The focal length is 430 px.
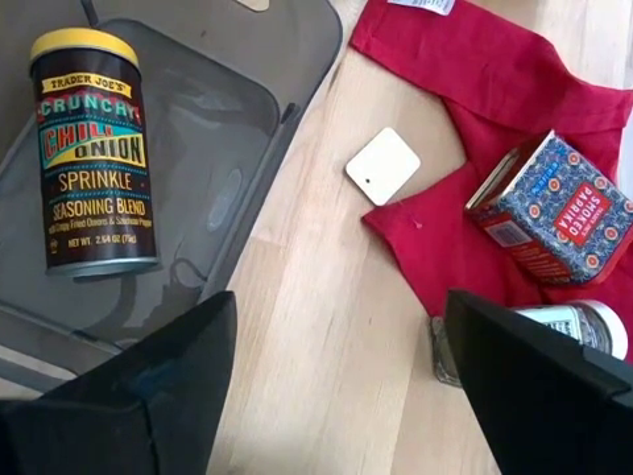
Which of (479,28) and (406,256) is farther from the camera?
(479,28)

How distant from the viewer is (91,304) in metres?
0.22

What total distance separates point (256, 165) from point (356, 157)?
0.219ft

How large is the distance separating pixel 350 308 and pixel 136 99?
0.17m

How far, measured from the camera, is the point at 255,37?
0.28 metres

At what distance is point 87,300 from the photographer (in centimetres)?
22.0

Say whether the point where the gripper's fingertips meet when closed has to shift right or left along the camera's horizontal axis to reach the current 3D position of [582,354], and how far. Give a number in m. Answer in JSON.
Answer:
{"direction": "right", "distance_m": 0.039}

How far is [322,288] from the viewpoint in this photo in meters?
0.26

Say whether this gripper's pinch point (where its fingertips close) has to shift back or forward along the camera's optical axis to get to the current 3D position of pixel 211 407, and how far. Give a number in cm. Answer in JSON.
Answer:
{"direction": "back", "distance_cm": 2.3}

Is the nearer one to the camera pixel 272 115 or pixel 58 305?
pixel 58 305

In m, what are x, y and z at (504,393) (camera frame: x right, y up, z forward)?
(0.035, -0.030, 0.081)

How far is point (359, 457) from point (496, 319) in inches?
7.75

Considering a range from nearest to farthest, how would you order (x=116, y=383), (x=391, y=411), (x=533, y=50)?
(x=116, y=383) → (x=391, y=411) → (x=533, y=50)

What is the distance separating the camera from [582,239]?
261 millimetres

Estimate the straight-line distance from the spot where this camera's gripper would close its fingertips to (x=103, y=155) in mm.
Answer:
137

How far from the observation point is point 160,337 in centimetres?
7.6

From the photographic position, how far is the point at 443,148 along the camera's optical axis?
1.004ft

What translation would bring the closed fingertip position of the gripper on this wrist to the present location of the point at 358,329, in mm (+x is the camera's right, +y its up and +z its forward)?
(19, -38, 154)

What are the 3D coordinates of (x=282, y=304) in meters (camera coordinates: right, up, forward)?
(-0.020, -0.039, 0.252)

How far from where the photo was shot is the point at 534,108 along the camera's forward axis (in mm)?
302

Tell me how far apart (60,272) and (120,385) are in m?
0.15

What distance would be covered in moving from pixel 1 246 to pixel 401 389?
23.8 cm

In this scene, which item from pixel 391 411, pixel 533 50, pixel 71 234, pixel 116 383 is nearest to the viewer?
pixel 116 383

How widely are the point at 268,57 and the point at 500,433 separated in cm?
25.9

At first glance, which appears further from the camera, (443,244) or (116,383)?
(443,244)

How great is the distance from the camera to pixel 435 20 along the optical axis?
306mm

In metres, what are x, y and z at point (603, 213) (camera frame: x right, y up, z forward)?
(0.176, 0.015, 0.267)
